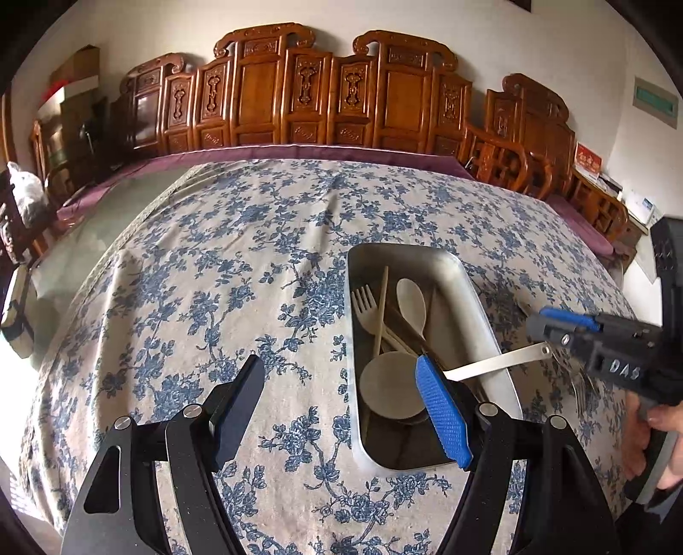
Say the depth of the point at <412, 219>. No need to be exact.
16 inches
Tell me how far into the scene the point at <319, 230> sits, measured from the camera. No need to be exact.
15 inches
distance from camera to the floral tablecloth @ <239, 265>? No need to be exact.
12 inches
